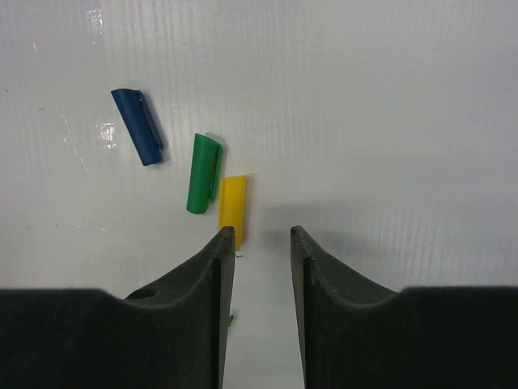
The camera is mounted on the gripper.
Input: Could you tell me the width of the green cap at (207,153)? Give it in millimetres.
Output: The span of the green cap at (207,153) from edge to edge is 15 millimetres.
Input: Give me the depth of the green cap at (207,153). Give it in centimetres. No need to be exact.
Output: The green cap at (207,153) appears at a camera distance of 16 centimetres.
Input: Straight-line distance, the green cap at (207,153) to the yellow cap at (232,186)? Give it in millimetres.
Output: The real-world distance between the green cap at (207,153) and the yellow cap at (232,186) is approximately 21 millimetres.
